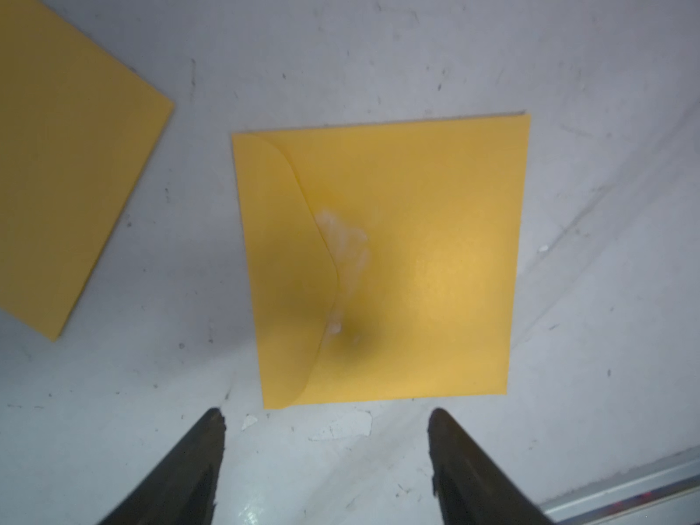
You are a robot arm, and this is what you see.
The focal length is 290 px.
### Could you estimate how much farther the point at (141,430) is from the camera than the point at (511,43)?
(a) 3.9 inches
(b) 2.5 inches
(c) 1.1 inches
(d) 1.6 inches
c

### I need to know: is the point at (405,430) nearer the camera than the point at (194,96) is?
(a) Yes
(b) No
b

### Measure how far the yellow envelope at (379,264) and the point at (141,430) are from each other.
(a) 10.8 inches
(b) 5.3 inches
b

### Camera distance of the point at (678,106)?
(a) 4.6 inches
(b) 10.7 inches
(c) 7.0 inches
a

